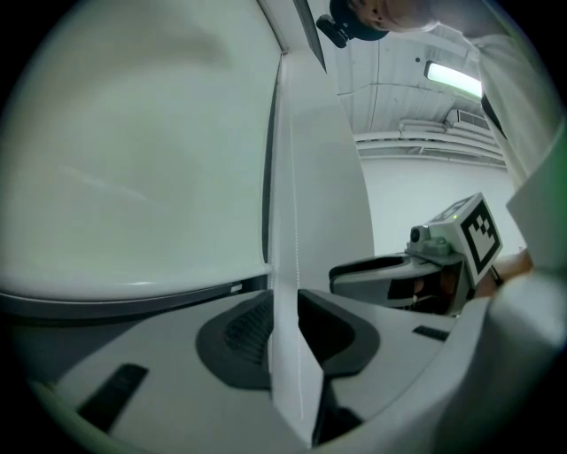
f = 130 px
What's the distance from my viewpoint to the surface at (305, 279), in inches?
10.6
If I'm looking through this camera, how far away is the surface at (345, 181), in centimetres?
27.6
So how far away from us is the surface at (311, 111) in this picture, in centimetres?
34.9
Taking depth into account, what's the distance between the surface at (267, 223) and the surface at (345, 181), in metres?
0.206
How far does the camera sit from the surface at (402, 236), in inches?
56.7
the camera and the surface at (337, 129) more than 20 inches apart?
no
